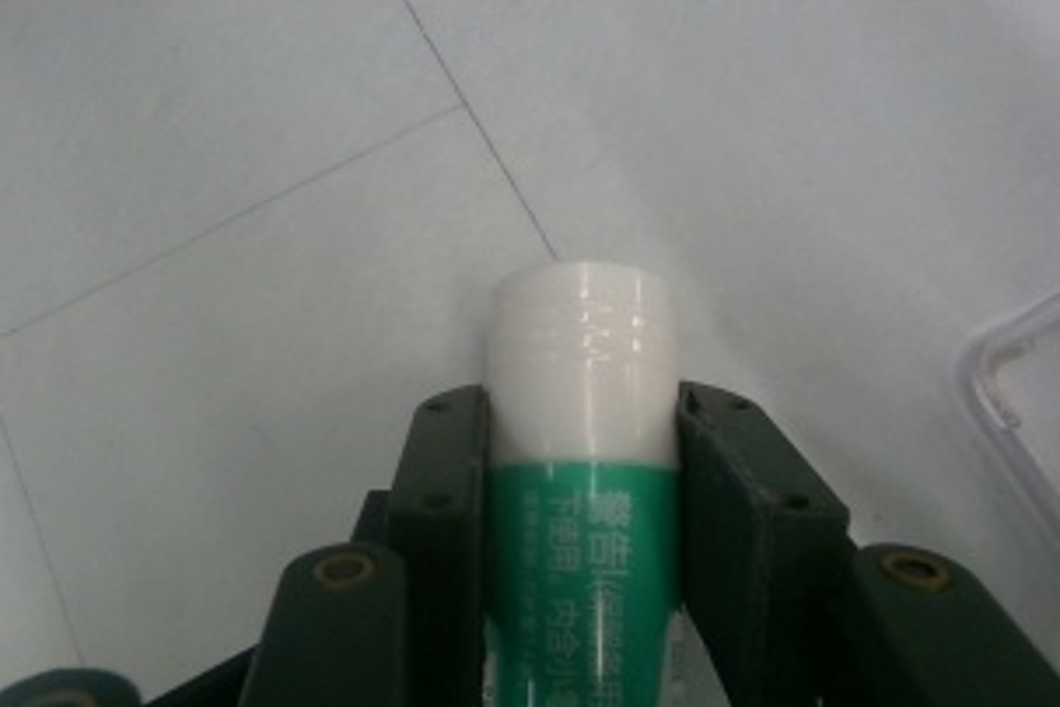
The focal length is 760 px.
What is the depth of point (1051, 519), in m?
0.106
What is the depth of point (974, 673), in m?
0.055
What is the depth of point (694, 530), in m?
0.079
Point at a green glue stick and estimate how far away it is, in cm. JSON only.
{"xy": [582, 701], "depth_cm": 7.0}
